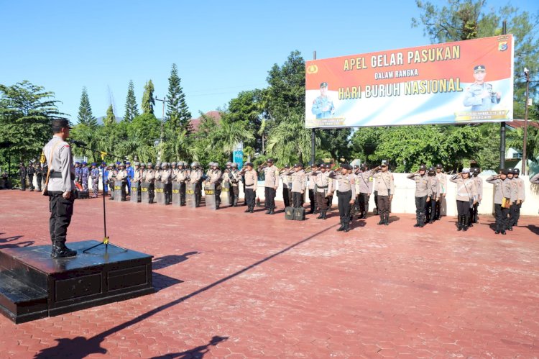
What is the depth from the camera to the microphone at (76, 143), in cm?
636.5
